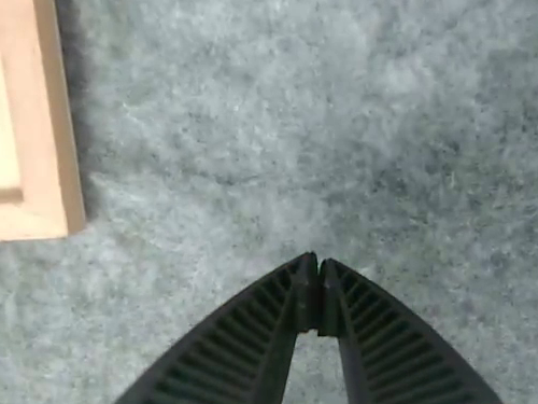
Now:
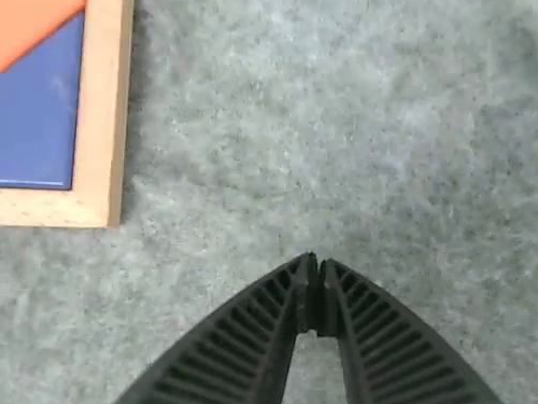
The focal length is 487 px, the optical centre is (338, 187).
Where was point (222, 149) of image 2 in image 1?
[183, 131]
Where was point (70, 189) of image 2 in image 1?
[22, 200]
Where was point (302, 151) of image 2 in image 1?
[275, 124]
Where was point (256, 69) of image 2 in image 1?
[209, 29]
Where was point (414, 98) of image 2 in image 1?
[405, 47]
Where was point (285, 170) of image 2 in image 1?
[257, 149]
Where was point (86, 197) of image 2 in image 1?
[40, 207]
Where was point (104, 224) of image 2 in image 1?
[65, 233]
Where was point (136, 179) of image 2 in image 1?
[93, 175]
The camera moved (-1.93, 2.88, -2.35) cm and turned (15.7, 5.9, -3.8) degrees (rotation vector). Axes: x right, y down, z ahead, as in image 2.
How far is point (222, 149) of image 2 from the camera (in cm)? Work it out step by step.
Match in image 1: (183, 131)
Lens distortion: small
Corrected for the turn = (183, 131) rotated by (-15.7, -5.9, 3.8) degrees = (125, 253)
Parallax in y = 253 - 149 = 104 px
Pixels from centre = 253 - 187 = 66 px
Depth = (focal length * move down - pixels from centre * move ahead) / parallax = (487 * 2.88 - 66 * (-2.35)) / 104 = (1402.56 - (-155.1)) / 104 = 1557.66 / 104 = 15.0 cm
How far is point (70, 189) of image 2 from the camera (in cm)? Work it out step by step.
Match in image 1: (22, 200)
Lens distortion: small
Corrected for the turn = (22, 200) rotated by (-15.7, -5.9, 3.8) degrees = (-76, 319)
Parallax in x = -76 - 70 = -146 px
Pixels from centre = -76 - 338 = -414 px
Depth = (focal length * move right - pixels from centre * move ahead) / parallax = (487 * (-1.93) - (-414) * (-2.35)) / (-146) = (-939.91 - 972.9) / (-146) = -1912.81 / (-146) = 13.1 cm
